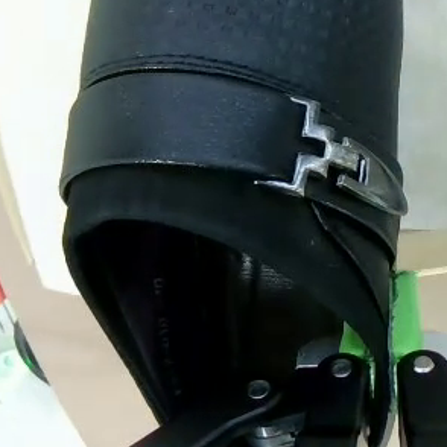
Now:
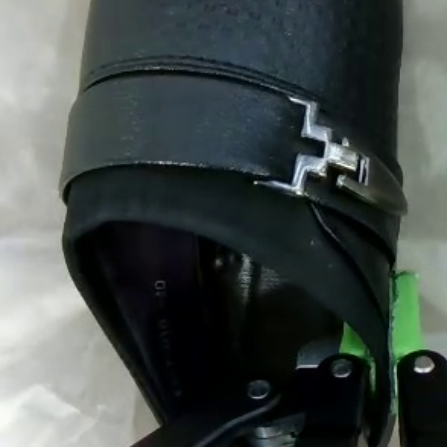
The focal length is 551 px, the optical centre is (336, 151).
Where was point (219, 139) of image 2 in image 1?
moved
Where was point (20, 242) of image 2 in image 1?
hidden
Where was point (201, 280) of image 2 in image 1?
moved
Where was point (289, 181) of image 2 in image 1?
moved
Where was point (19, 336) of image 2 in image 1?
hidden
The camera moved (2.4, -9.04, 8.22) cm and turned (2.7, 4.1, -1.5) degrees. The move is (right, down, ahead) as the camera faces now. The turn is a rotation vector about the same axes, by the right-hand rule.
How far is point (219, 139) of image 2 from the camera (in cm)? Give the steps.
Same point in image 1: it moved, so can't triangulate
Depth: about 11.2 cm
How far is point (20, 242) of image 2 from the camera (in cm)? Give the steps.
Same point in image 1: hidden, so can't triangulate
Depth: about 17.8 cm
